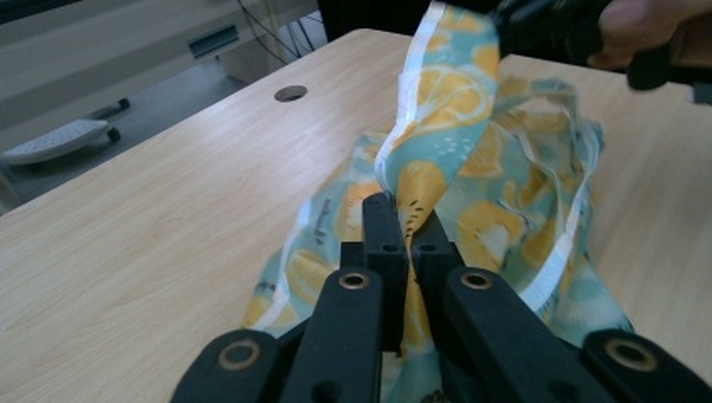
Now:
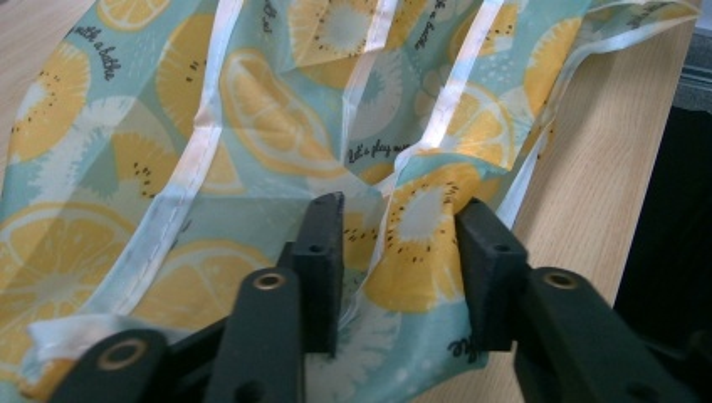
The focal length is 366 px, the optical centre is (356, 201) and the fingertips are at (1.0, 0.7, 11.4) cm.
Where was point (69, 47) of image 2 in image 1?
[262, 296]
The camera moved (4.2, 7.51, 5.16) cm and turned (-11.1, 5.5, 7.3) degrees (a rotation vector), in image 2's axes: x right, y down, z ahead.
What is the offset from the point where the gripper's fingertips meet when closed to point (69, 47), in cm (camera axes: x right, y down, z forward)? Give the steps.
Match in image 1: (262, 296)
Lens distortion: small
With the camera's turn undone = (262, 296) rotated by (11.1, -5.5, -7.3) degrees = (236, 238)
Disparity in y = 238 - 47 = 191 px
Pixels from centre = 238 - 201 = 37 px
Depth = (focal length * move down - pixels from centre * move ahead) / disparity = (366 * 7.51 - 37 * 5.16) / 191 = (2748.66 - 190.92) / 191 = 2557.74 / 191 = 13.4 cm
Right of the camera = (x - centre x) * depth / focal length = (69 - 356) * 13.4 / 366 = -10.5 cm
Down from the camera = (y - centre y) * depth / focal length = (47 - 201) * 13.4 / 366 = -5.6 cm
From the fingertips = (right, down, depth) - fingertips = (-10.5, -5.6, 13.4) - (1.0, 0.7, 11.4) = (-11.5, -6.3, 2.0) cm
Between the fingers? no
